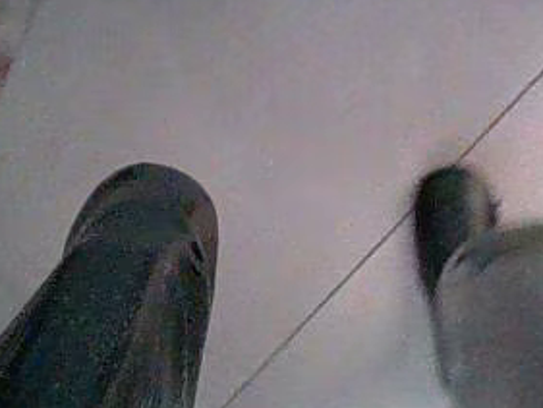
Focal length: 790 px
(1) Which has more distance from the camera: the surface at (16, 28) or the surface at (85, 312)?
Solution: The surface at (16, 28)
(2) Estimate depth: the surface at (252, 318).
Solution: About 65.2cm
(3) The surface at (312, 267) is how far from the camera?
Solution: About 63.7cm
(4) What's the distance from my viewpoint to the surface at (196, 103)?
Solution: About 63.8cm
(5) The surface at (180, 136) is how far from the camera?
Solution: About 64.5cm
